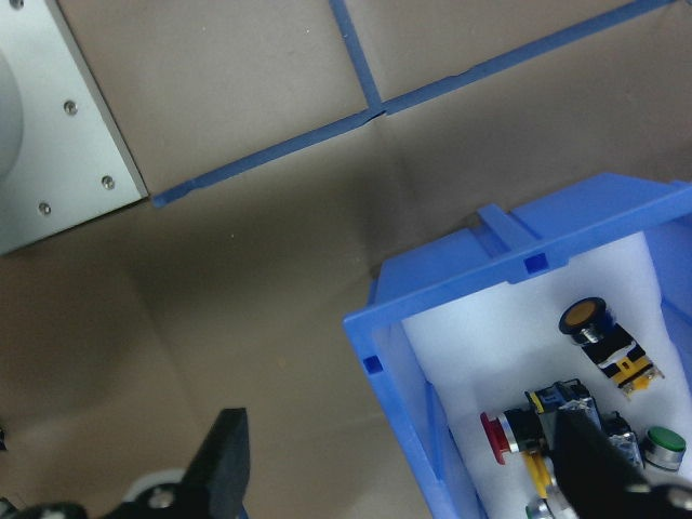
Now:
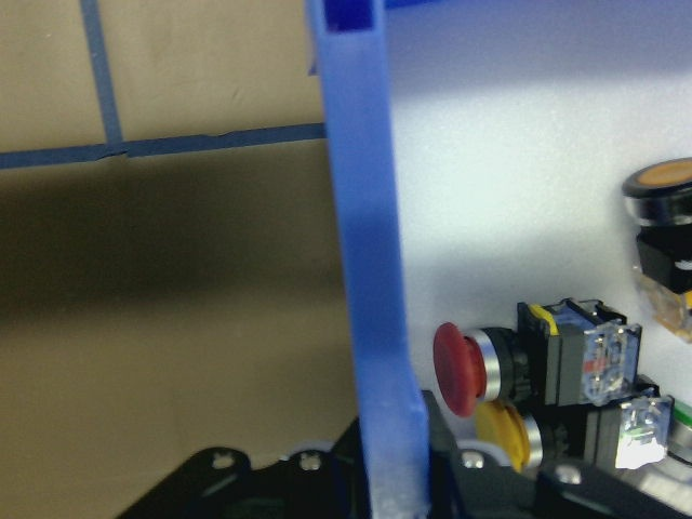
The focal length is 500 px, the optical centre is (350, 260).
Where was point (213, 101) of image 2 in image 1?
[452, 42]
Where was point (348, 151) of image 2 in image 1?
moved
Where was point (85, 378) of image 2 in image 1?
hidden
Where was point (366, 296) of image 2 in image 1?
moved
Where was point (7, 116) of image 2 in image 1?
[290, 108]
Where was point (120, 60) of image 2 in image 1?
[368, 32]
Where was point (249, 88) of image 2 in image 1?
[482, 20]
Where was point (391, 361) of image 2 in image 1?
moved
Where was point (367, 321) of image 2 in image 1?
moved
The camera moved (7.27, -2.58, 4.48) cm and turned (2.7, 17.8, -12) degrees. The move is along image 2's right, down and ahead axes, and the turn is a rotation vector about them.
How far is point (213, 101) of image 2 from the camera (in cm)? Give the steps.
In image 1: (452, 42)
Lens distortion: small
With the camera's turn undone = (452, 42) rotated by (-2.7, -17.8, 12) degrees = (335, 84)
Disparity in x = 335 - 213 = 122 px
Pixels from centre = 335 - 350 = -15 px
Depth = (focal length × move right - pixels from centre × move ahead) / disparity = (500 × 7.27 - (-15) × 4.48) / 122 = (3635 - (-67.2)) / 122 = 3702.2 / 122 = 30.3 cm
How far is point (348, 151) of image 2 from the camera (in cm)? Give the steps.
In image 1: it moved, so can't triangulate
Estimated depth ≈ 8.2 cm
